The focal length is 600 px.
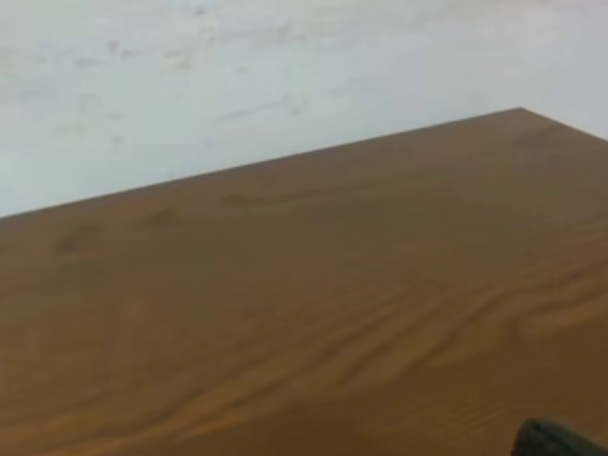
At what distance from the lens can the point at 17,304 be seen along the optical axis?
1.431 feet

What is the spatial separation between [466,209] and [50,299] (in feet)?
1.175

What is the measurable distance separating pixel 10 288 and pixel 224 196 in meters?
0.220

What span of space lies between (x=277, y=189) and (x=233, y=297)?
0.183m

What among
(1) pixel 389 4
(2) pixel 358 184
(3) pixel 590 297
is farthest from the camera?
(1) pixel 389 4

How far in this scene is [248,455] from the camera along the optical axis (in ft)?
1.025

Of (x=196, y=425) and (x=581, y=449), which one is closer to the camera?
(x=581, y=449)

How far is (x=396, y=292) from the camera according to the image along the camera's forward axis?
43.9cm

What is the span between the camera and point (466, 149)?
2.154 feet

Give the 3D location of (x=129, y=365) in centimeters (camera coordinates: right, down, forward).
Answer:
(-11.4, 9.0, 37.4)

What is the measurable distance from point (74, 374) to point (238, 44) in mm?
373

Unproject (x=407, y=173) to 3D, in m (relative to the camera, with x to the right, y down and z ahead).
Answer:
(0.099, -0.054, 0.614)

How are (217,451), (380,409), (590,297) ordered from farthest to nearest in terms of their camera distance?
(590,297), (380,409), (217,451)

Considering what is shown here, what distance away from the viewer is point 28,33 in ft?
1.725

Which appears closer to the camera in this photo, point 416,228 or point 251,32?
point 416,228

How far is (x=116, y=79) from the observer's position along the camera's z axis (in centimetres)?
57.0

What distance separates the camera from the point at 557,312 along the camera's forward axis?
0.414m

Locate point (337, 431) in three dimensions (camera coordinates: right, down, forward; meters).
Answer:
(0.018, 0.111, 0.327)

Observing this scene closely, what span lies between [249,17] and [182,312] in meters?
0.321

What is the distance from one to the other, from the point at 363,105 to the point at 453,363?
37.4 cm

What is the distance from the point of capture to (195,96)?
1.986ft

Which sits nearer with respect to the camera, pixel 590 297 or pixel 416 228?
pixel 590 297

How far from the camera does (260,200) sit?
57.6 cm
